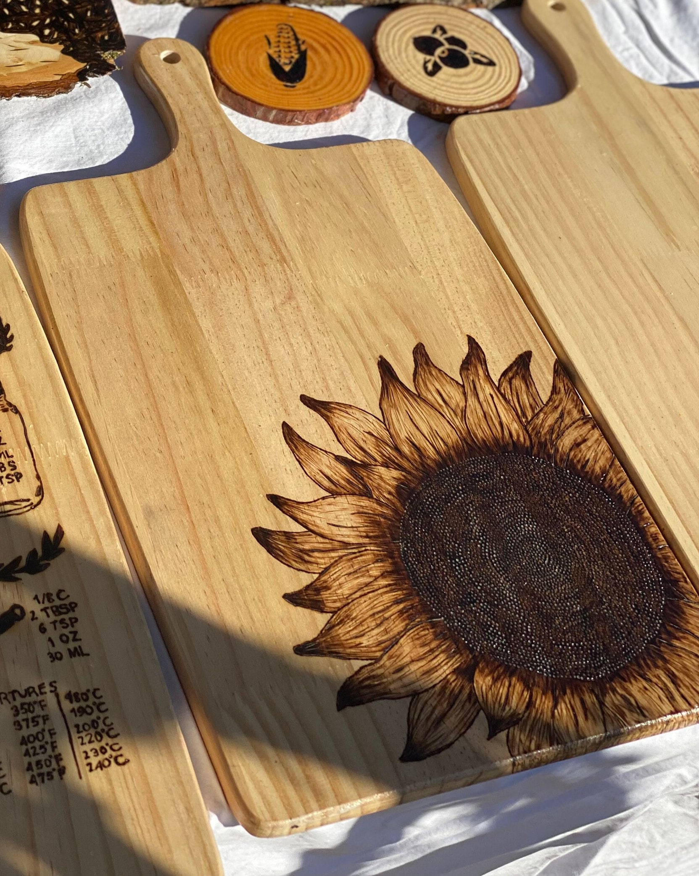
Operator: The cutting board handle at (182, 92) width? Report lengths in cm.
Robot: 3.3 centimetres
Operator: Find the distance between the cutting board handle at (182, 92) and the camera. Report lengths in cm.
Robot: 73.0 centimetres
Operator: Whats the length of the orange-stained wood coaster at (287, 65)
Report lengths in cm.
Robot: 9.3 centimetres
